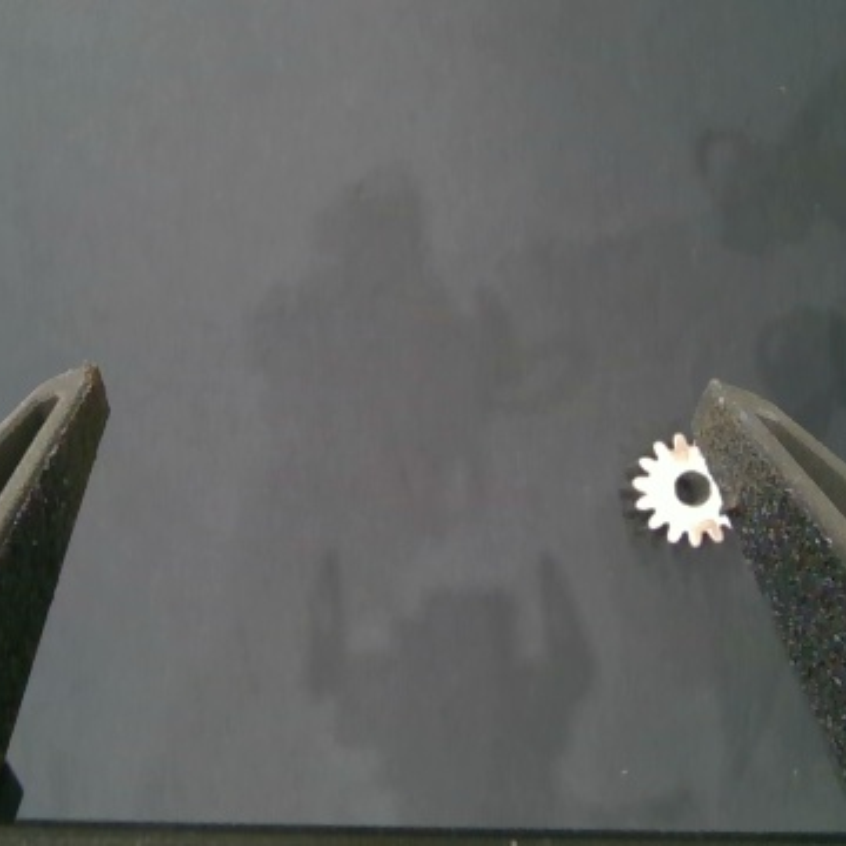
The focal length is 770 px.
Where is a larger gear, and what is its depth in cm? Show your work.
Location: (675, 485)
Edge pixels: (653, 447), (697, 543)
Apparent size = sqrt((697 - 653)^2 + (543 - 447)^2) = 106 px
True size: about 5.0 cm
Distance = focal length * true size / apparent size = 770 * 5.0 / 106 = 36.3 cm
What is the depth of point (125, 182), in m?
0.442
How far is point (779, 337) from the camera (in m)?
0.373
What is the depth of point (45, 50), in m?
0.467
